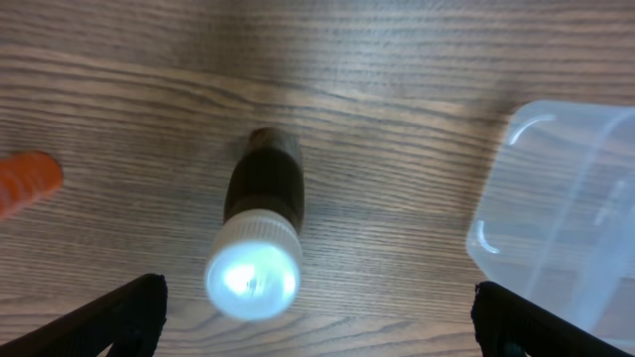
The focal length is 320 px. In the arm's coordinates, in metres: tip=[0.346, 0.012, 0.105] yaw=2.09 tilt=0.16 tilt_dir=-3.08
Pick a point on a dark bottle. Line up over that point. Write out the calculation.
Dark bottle: pixel (252, 273)
Spot straight below the gripper: (304, 177)
Error right in the image ~ -0.018 m
Error up in the image ~ 0.007 m (measured in the arm's xy plane; from this camera angle, the point appears below the landing spot)
Image right, in the arm's axes = (cos(yaw), sin(yaw)) = (cos(2.09), sin(2.09)) = (-0.496, 0.868)
Image up, in the arm's axes = (-sin(yaw), cos(yaw)) = (-0.868, -0.496)
Move = error right * image right + error up * image up = -0.018 * (-0.496, 0.868) + 0.007 * (-0.868, -0.496) = (0.003, -0.019) m
Target = tip + move = (0.346, 0.012) + (0.003, -0.019) = (0.349, -0.007) m
Distance to move = sqrt(0.003**2 + (-0.019)**2) = 0.019 m
Lined up to begin with (within 0.02 m)? 0.019 < 0.02, so yes
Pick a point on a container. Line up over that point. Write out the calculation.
Container: pixel (552, 234)
Spot straight below the gripper: (304, 177)
Error right in the image ~ 0.178 m
Error up in the image ~ -0.044 m
Image right, in the arm's axes = (cos(yaw), sin(yaw)) = (cos(2.09), sin(2.09)) = (-0.496, 0.868)
Image up, in the arm's axes = (-sin(yaw), cos(yaw)) = (-0.868, -0.496)
Move = error right * image right + error up * image up = 0.178 * (-0.496, 0.868) + (-0.044) * (-0.868, -0.496) = (-0.050, 0.176) m
Target = tip + move = (0.346, 0.012) + (-0.050, 0.176) = (0.296, 0.188) m
Distance to move = sqrt((-0.050)**2 + 0.176**2) = 0.183 m
Lined up to begin with (within 0.02 m)? 0.183 >= 0.02, so no
